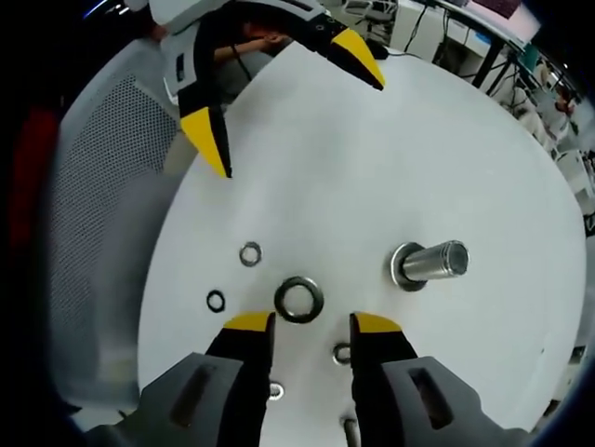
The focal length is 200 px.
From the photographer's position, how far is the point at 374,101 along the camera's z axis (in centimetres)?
18.7

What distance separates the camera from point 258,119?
0.187 meters

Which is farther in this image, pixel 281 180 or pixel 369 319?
pixel 281 180

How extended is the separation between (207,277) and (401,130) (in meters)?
0.235

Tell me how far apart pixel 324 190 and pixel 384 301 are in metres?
0.100

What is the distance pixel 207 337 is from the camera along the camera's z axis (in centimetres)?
13.4

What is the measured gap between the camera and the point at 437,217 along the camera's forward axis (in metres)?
0.148

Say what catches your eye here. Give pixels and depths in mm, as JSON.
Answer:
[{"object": "large washer", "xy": [298, 299], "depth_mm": 139}]

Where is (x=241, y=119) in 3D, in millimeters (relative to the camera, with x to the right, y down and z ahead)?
(-70, -121, 189)

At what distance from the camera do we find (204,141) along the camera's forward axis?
98mm

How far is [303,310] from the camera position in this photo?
137mm

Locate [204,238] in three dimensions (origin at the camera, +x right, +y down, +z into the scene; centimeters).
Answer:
(-8.6, 0.9, 15.6)

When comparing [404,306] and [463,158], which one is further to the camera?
[463,158]

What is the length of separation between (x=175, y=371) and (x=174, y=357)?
13.6cm

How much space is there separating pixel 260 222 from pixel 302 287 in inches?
2.39

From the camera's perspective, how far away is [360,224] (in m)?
0.151

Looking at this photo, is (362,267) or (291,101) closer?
(362,267)

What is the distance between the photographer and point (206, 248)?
0.154 metres
